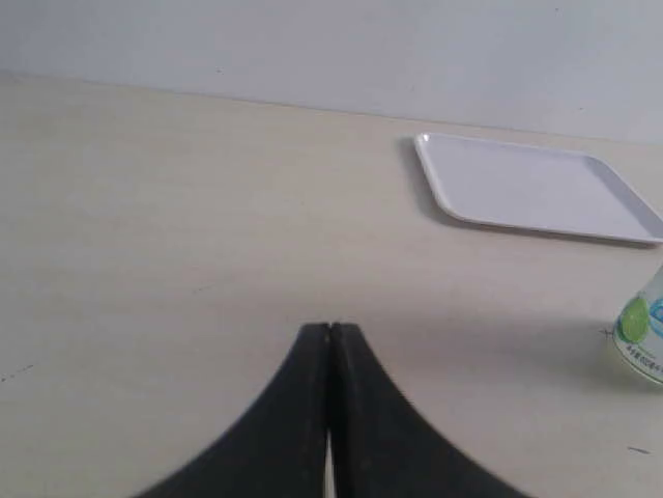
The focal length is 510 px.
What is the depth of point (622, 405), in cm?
36.0
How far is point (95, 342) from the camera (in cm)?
32.9
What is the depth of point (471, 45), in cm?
66.5
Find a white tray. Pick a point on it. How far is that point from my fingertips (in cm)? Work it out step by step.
Where the fingertips would meet: at (336, 362), depth ~ 12.0 cm
White tray: at (487, 182), depth ~ 59.6 cm
Ahead = object depth - fingertip depth = 59.6 - 12.0 = 47.6 cm
Right of the fingertips ~ 18.2 cm
Down from the fingertips ~ -8.3 cm
Total distance = sqrt(ahead**2 + right**2 + down**2) = sqrt(47.6**2 + 18.2**2 + (-8.3)**2) = 51.6 cm
